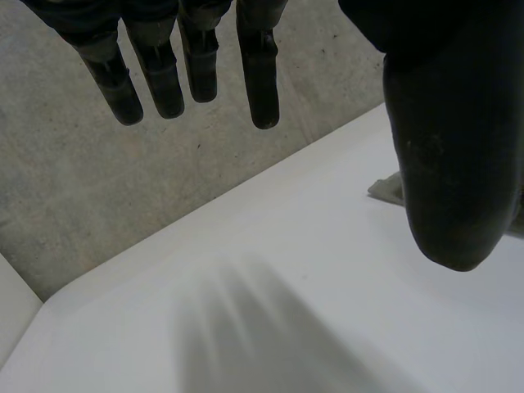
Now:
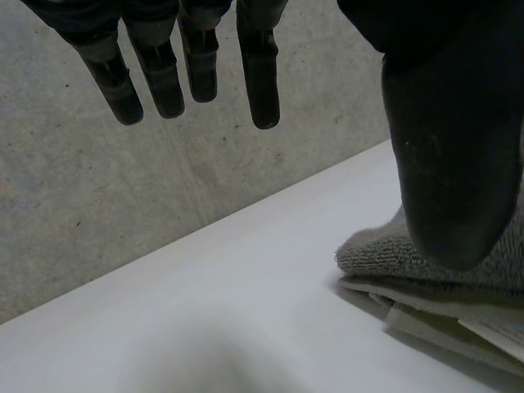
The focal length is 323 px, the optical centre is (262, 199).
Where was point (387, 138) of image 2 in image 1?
hidden
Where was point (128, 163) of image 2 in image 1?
[236, 84]
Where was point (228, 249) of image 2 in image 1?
[346, 156]
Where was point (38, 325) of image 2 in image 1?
[184, 232]
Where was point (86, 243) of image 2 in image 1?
[207, 164]
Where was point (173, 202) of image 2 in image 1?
[279, 121]
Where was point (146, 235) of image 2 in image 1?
[257, 154]
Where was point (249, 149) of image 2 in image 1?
[348, 60]
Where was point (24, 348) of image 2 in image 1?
[181, 247]
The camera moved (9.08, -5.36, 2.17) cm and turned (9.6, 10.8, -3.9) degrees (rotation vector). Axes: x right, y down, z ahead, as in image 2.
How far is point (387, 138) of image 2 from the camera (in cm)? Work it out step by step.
In image 1: hidden, so can't triangulate
Depth ≈ 91.6 cm
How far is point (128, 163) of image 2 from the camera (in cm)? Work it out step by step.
In image 1: (236, 84)
Lens distortion: small
Without the rotation = (236, 84) rotated by (-9.6, -10.8, 3.9) degrees = (182, 136)
Parallax in x = 182 - 128 = 54 px
Pixels from centre = 182 - 262 = -80 px
Depth = (focal length · move right - pixels from centre · move ahead) / parallax = (323 · 9.08 - (-80) · 2.17) / 54 = (2932.84 - (-173.6)) / 54 = 3106.44 / 54 = 57.5 cm
